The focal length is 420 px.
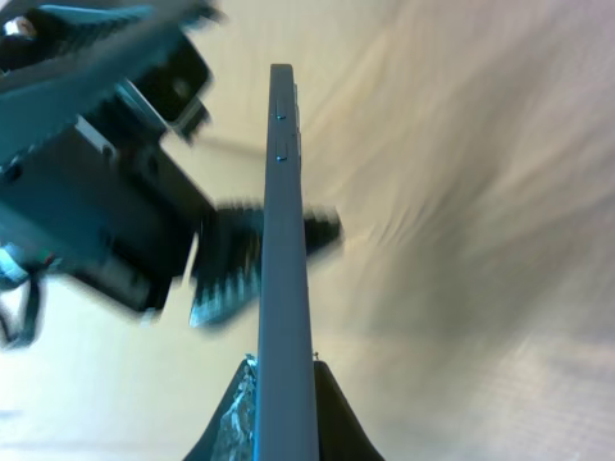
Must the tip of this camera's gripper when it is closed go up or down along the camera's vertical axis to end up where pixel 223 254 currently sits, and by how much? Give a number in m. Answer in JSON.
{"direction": "up", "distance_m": 0.023}

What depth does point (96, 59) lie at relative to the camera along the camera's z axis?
0.103 meters

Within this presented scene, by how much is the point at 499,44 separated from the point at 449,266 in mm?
178

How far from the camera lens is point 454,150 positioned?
356 millimetres

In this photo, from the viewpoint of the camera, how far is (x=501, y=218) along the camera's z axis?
296mm

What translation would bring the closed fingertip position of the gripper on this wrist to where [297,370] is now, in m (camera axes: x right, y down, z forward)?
(0.001, -0.011, -0.025)

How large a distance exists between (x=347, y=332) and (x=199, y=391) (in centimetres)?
46.1

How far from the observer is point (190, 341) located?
840 millimetres

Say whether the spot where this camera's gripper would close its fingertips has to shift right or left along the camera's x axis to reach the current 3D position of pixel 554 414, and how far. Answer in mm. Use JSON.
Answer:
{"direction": "right", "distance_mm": 143}

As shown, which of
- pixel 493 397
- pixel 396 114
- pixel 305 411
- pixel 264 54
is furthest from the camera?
pixel 264 54

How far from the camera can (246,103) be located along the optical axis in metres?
0.710

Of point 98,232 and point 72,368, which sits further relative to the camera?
point 72,368

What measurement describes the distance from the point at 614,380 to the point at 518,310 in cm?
6.7

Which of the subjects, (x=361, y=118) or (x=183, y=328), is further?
(x=183, y=328)

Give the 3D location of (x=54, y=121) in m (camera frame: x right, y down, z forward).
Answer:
(-0.068, -0.030, 0.109)

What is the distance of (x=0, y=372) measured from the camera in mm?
718

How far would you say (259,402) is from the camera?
0.067 meters

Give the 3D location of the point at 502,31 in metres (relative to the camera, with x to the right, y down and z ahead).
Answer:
(0.149, -0.152, 0.318)

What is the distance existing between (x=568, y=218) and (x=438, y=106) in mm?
177

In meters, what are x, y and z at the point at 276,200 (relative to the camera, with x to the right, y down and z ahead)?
(-0.008, -0.007, 0.100)

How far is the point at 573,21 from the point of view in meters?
0.261

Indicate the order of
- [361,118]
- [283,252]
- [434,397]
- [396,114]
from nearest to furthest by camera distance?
[283,252], [434,397], [396,114], [361,118]

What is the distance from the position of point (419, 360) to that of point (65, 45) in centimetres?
33.8

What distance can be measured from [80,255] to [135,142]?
64mm

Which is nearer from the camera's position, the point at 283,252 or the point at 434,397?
the point at 283,252

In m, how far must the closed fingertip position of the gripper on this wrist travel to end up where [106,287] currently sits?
0.117

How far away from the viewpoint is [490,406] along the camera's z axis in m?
0.283
